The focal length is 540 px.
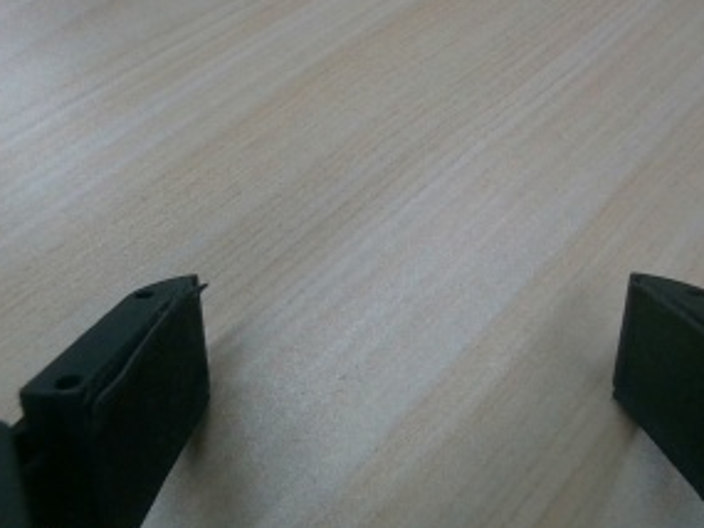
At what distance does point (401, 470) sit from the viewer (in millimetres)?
96

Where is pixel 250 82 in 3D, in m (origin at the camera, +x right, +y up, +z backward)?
(-0.027, 0.049, -0.144)

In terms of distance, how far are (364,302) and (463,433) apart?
0.033 metres

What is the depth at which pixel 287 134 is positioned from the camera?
135mm

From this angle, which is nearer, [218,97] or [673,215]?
[673,215]

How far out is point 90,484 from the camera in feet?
0.197

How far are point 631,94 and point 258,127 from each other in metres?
0.099

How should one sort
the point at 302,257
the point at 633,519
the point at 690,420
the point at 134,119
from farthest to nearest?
1. the point at 134,119
2. the point at 302,257
3. the point at 633,519
4. the point at 690,420

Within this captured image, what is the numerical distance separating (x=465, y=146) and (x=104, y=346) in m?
0.097

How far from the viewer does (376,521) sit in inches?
3.62

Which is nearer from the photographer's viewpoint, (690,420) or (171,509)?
(690,420)

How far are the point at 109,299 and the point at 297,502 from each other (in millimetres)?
57

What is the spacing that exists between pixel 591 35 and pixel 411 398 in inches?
4.71

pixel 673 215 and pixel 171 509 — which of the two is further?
pixel 673 215

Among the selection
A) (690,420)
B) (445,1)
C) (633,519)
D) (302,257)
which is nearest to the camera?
(690,420)

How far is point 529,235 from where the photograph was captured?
0.393ft

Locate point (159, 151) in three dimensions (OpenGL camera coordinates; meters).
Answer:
(-0.047, 0.028, -0.133)

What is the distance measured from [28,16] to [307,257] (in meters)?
0.118

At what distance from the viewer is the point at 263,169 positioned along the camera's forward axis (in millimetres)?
130

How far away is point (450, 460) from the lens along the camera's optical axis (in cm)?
9.7

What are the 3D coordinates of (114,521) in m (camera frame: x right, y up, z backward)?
(-0.027, -0.030, -0.062)

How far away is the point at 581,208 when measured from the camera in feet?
0.404

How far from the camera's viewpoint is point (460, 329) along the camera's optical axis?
4.29 inches
